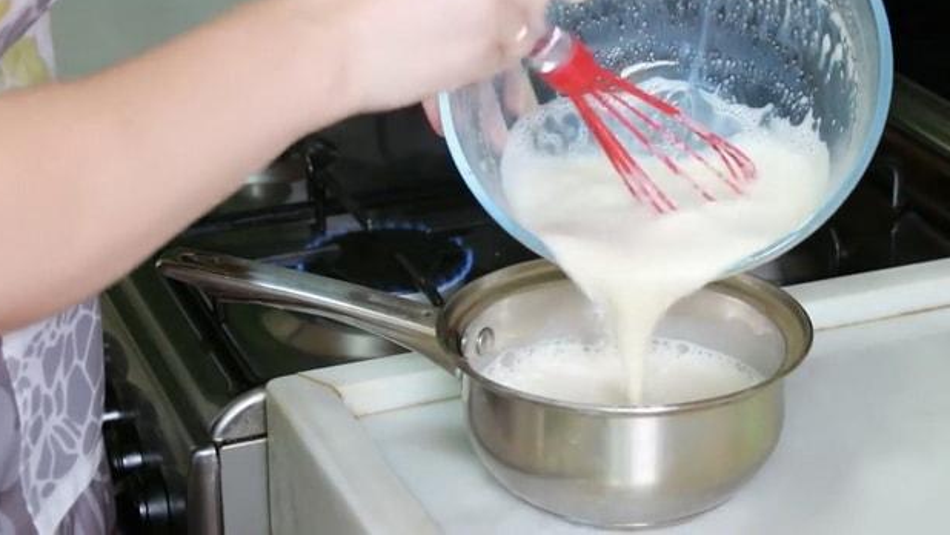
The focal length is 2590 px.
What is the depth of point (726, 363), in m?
1.175
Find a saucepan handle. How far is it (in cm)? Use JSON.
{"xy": [311, 299], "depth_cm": 115.8}
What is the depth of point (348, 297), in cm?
115.7
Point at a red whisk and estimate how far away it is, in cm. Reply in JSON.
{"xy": [637, 122], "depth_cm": 117.7}
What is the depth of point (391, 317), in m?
1.151
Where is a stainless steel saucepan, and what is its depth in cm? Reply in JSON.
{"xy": [560, 431], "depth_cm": 107.7}
